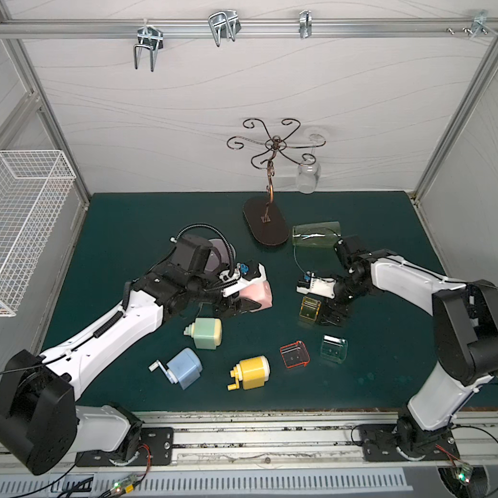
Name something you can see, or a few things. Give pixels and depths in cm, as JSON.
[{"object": "red clear tray", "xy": [295, 354], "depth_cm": 87.9}, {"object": "yellow pencil sharpener", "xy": [250, 372], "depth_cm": 77.4}, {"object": "green pencil sharpener", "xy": [206, 332], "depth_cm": 84.0}, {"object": "copper wine glass stand", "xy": [265, 216], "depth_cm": 114.2}, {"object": "green clear tray", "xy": [333, 347], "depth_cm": 89.2}, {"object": "blue pencil sharpener", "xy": [186, 367], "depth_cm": 78.4}]
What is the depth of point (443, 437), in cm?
69.3
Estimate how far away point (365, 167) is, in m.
1.181
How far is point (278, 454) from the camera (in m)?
0.745
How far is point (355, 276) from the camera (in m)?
0.728
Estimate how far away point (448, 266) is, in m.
1.118
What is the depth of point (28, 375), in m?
0.420
